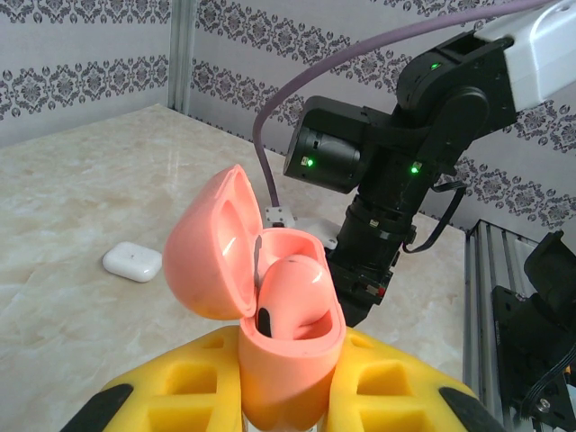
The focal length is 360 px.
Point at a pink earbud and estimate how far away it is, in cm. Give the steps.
Location: (297, 292)
Endpoints: (259, 295), (333, 300)
Size in the image = sqrt((333 - 259)^2 + (300 - 295)^2) = 74 px
Physical size: about 1.5 cm
Depth = focal length * physical size / size in the image = 360 * 1.5 / 74 = 7.3 cm
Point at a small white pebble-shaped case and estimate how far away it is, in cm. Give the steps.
Location: (132, 261)
Endpoints: (127, 277), (138, 244)
Size in the image = sqrt((138 - 127)^2 + (277 - 244)^2) = 35 px
Physical size: about 4.0 cm
Depth = focal length * physical size / size in the image = 360 * 4.0 / 35 = 41.1 cm
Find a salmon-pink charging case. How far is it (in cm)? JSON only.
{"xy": [211, 251], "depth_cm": 6.5}
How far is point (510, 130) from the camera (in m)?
0.605
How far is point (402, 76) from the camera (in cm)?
28.5
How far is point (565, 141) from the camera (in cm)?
57.9
